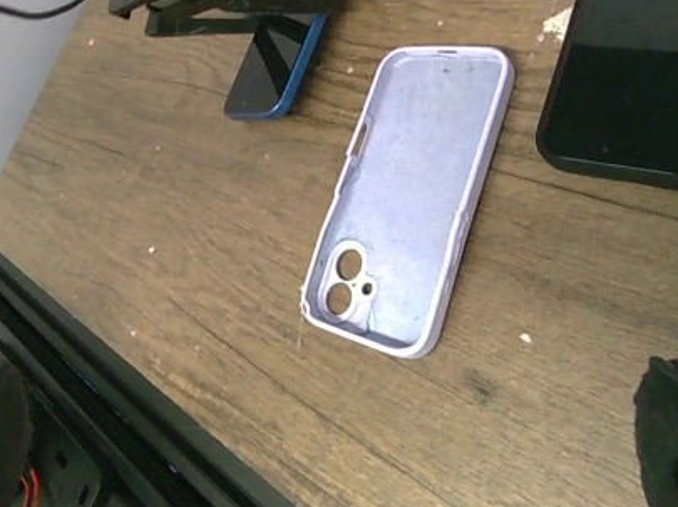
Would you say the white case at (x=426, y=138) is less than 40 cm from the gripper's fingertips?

yes

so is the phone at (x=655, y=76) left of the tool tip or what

no

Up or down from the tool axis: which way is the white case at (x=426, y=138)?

down

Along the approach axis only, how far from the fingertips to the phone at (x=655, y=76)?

7.1 in

